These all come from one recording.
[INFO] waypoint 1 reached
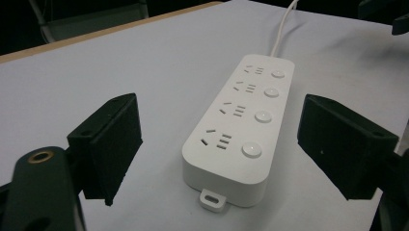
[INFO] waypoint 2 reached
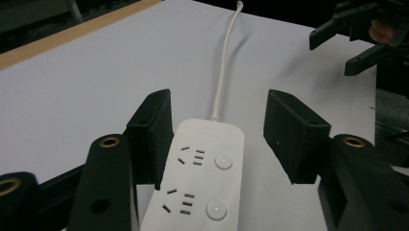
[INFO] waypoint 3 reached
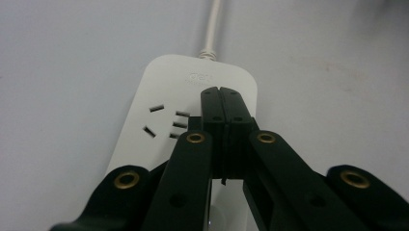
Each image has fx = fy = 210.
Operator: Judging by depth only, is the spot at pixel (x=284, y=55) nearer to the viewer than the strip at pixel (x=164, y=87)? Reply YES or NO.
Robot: NO
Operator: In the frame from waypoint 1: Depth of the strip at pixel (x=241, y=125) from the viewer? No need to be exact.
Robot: 18cm
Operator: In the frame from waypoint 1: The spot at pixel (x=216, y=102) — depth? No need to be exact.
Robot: 21cm
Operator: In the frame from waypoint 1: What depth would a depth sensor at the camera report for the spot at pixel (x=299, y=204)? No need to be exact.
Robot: 16cm
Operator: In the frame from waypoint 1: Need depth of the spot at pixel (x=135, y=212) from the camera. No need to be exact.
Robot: 16cm
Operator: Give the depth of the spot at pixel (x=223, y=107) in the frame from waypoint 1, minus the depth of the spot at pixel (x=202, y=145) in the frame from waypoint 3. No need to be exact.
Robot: 13cm
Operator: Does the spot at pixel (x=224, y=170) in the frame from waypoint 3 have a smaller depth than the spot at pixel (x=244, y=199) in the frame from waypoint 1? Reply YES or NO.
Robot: YES
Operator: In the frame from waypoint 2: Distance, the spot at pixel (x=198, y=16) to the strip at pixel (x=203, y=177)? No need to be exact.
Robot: 42cm
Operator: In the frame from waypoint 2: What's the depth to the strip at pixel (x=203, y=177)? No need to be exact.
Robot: 18cm
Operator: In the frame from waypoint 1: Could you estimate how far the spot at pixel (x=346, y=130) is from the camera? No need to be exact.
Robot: 8cm
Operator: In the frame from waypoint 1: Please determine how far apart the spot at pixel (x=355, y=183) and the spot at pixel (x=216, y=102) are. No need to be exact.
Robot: 15cm
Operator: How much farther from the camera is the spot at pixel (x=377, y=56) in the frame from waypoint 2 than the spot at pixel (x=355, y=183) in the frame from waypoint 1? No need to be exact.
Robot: 15cm
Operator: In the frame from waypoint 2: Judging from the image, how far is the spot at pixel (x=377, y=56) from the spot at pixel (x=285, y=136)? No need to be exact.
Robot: 22cm
